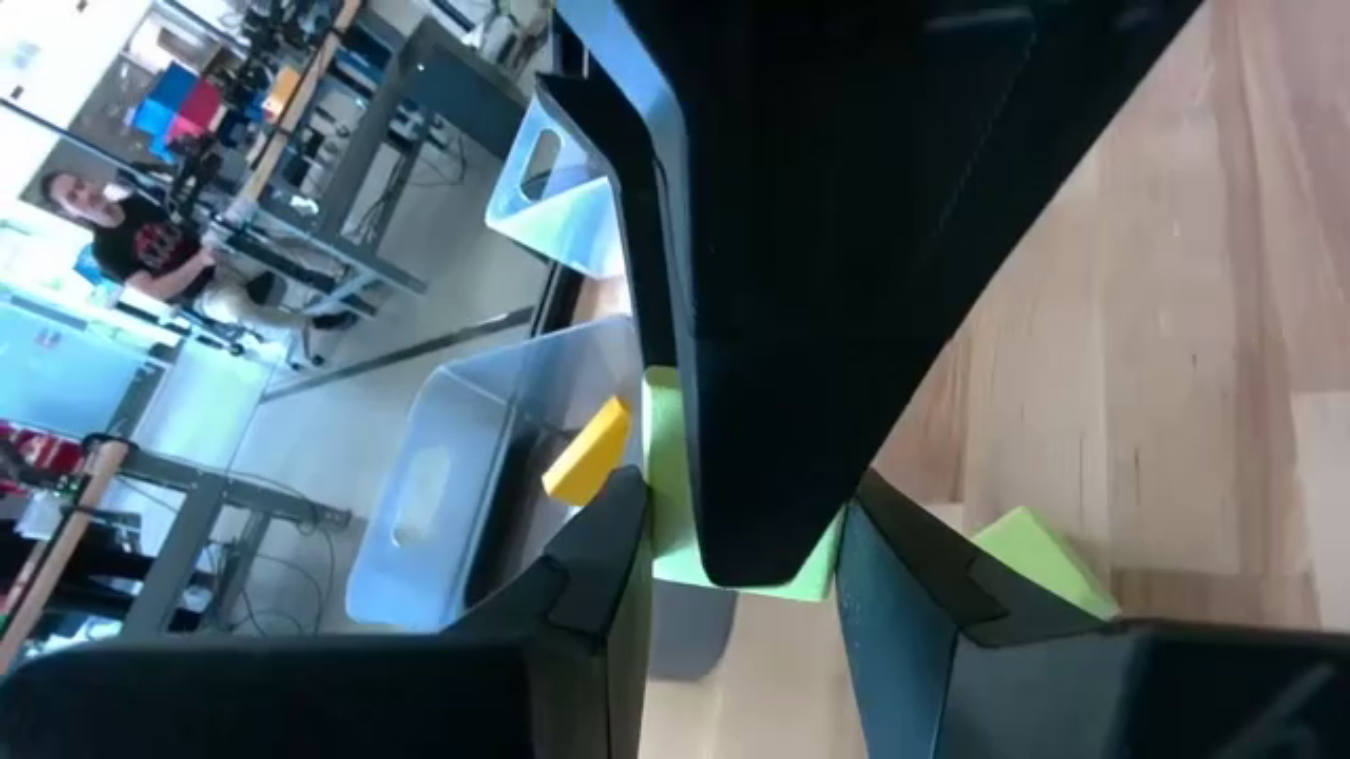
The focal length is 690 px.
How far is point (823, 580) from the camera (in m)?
0.098
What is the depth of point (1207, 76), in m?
0.239
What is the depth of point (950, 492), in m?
0.241
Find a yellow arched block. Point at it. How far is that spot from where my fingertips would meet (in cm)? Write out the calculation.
Where the fingertips would meet: at (743, 505), depth ≈ 11.0 cm
Yellow arched block: at (579, 473), depth ≈ 34.7 cm
Ahead = object depth - fingertip depth = 34.7 - 11.0 = 23.7 cm
Right of the fingertips ≈ -6.1 cm
Down from the fingertips ≈ 2.5 cm
Distance = √(ahead² + right² + down²) = √(23.7² + (-6.1)² + 2.5²) = 24.6 cm
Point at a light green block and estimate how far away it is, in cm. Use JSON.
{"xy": [1019, 540], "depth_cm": 19.0}
